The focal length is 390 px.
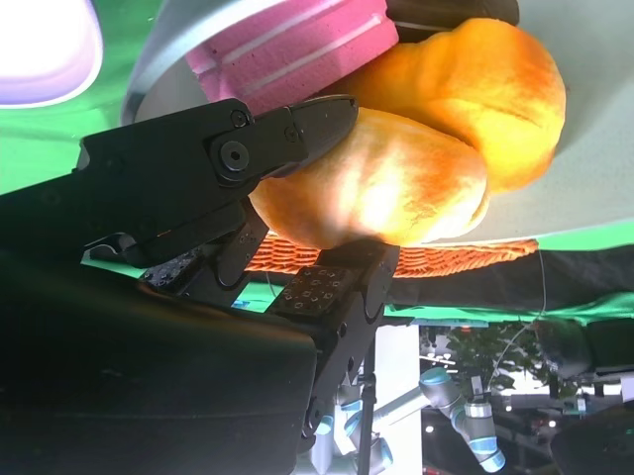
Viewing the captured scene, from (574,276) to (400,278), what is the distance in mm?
434

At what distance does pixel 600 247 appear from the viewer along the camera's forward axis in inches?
23.75

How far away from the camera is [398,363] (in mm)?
1802

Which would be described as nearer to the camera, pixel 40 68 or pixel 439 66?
pixel 439 66

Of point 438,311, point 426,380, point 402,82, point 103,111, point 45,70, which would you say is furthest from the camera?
point 426,380

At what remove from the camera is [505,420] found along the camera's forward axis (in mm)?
4788

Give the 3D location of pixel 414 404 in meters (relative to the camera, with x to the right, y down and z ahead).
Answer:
(0.356, 0.645, 1.472)

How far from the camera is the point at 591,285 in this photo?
91.4cm

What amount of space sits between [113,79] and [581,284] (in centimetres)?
103.4

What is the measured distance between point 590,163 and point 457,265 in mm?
207

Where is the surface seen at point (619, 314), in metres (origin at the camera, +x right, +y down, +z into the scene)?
(0.722, 0.189, 0.925)

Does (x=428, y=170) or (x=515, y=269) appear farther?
(x=515, y=269)

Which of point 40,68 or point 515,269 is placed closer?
point 40,68

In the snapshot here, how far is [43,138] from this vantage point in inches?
11.78

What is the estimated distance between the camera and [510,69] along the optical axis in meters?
0.13

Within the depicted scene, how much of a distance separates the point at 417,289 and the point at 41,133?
735 millimetres

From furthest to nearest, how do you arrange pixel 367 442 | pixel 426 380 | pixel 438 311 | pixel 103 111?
pixel 426 380 > pixel 438 311 > pixel 367 442 > pixel 103 111

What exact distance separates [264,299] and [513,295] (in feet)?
1.89

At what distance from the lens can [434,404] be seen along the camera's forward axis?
143.4 cm

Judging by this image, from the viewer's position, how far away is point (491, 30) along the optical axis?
13.4 centimetres

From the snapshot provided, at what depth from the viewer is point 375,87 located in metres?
0.15

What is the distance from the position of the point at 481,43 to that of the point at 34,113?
0.28 m

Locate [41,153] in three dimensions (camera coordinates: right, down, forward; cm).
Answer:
(-24.3, -7.2, 33.0)
